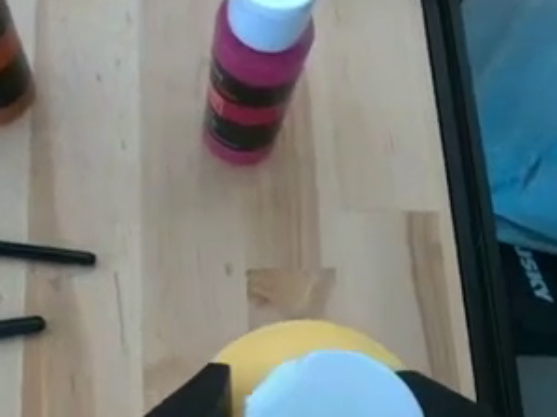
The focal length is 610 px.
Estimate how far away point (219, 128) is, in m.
0.24
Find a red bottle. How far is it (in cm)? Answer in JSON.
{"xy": [262, 42], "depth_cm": 18.8}
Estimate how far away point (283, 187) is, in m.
0.27
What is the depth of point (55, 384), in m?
0.24
